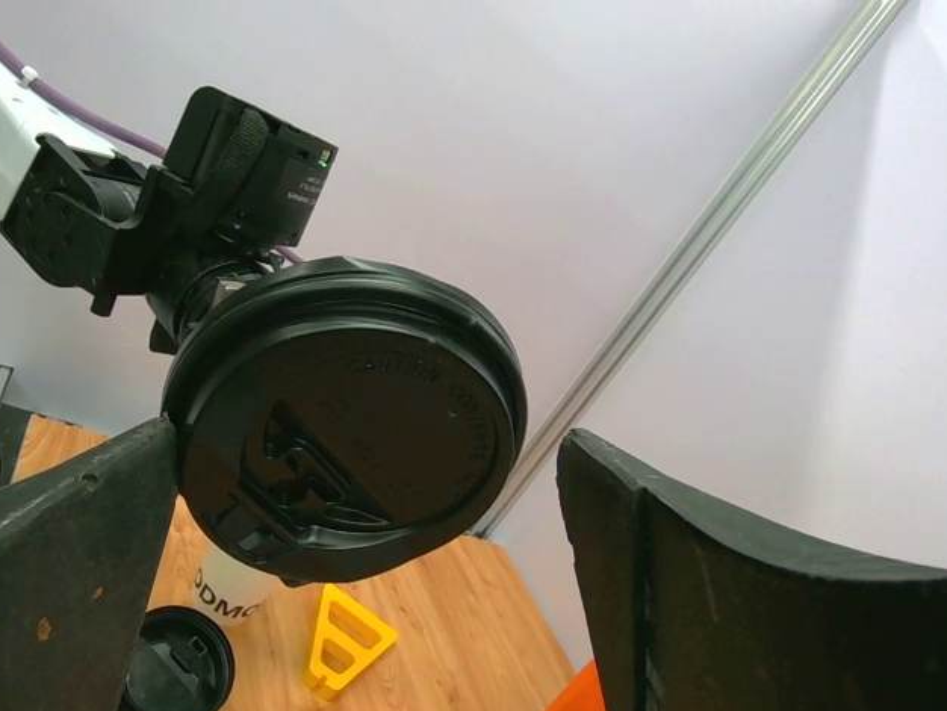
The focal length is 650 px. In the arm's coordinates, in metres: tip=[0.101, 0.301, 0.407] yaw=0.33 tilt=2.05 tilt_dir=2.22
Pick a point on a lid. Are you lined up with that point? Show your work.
Lid: at (348, 416)
Spot straight below the gripper: (290, 556)
Offset right in the image ~ -0.008 m (measured in the arm's xy plane; from this camera angle, the point appears right of the landing spot)
Offset up in the image ~ -0.010 m (measured in the arm's xy plane; from this camera angle, the point appears above the landing spot)
Image right, in the arm's axes = (cos(yaw), sin(yaw)) = (cos(0.33), sin(0.33)) = (0.946, 0.324)
Image up, in the arm's axes = (-sin(yaw), cos(yaw)) = (-0.324, 0.946)
Move = offset right * image right + offset up * image up = -0.008 * (0.946, 0.324) + (-0.010) * (-0.324, 0.946) = (-0.004, -0.012) m
New position = tip + move = (0.101, 0.301) + (-0.004, -0.012) = (0.097, 0.289) m
Length of the move = sqrt((-0.004)**2 + (-0.012)**2) = 0.013 m
Lined up (within 0.02 m)? 0.013 < 0.02, so yes
